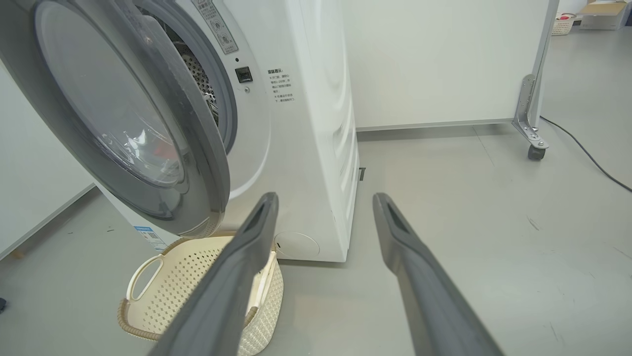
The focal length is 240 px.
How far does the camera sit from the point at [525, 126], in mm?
~832 mm

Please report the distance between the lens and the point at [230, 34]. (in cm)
~32.5 cm

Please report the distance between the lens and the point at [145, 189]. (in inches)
~19.4 in

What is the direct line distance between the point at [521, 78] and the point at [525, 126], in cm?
~16.6 cm

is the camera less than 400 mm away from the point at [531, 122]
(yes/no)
No

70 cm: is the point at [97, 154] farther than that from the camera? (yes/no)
No

